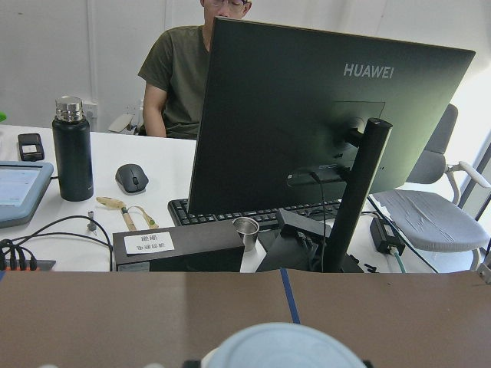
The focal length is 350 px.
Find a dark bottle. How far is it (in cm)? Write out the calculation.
Position in the image: (70, 124)
Opposite edges: (69, 97), (75, 201)
Span in pixels = √((75 − 69)² + (201 − 97)²) = 104 px
Physical span ≈ 23.1 cm
Distance from the camera = focal length × physical span ÷ span in pixels = 350 × 23.1 ÷ 104 = 77.7 cm
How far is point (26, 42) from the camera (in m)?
2.013
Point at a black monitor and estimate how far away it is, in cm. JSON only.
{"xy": [290, 90], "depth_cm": 52.5}
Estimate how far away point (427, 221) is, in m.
1.565
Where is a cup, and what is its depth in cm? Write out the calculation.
Position in the image: (246, 226)
Opposite edges: (242, 217), (255, 246)
Span in pixels = √((255 − 242)² + (246 − 217)²) = 32 px
Physical span ≈ 6.6 cm
Distance from the camera = focal length × physical span ÷ span in pixels = 350 × 6.6 ÷ 32 = 72.2 cm
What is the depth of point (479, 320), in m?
0.543
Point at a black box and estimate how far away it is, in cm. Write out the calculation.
Position in the image: (210, 247)
Opposite edges: (114, 246), (243, 246)
Span in pixels = 243 − 114 = 129 px
Physical span ≈ 22.6 cm
Distance from the camera = focal length × physical span ÷ span in pixels = 350 × 22.6 ÷ 129 = 61.3 cm
